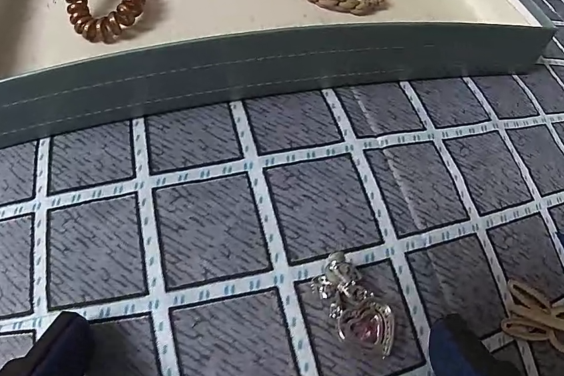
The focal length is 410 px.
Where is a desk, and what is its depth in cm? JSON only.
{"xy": [189, 223], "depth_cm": 13.3}
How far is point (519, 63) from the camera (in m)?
0.181
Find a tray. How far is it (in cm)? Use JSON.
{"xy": [242, 76], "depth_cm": 14.8}
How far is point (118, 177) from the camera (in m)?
0.140
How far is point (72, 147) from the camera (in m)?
0.145
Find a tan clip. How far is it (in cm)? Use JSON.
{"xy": [552, 319], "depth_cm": 12.0}
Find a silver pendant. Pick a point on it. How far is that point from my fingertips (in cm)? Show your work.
Where the fingertips would meet: pixel (259, 305), depth ≈ 13.1 cm
Silver pendant: pixel (355, 306), depth ≈ 12.0 cm
Ahead = object depth − fingertip depth = 12.0 − 13.1 = -1.1 cm
Right of the fingertips ≈ 3.0 cm
Down from the fingertips ≈ -0.2 cm
Straight-line distance = √(ahead² + right² + down²) = √((-1.1)² + 3.0² + (-0.2)²) = 3.2 cm
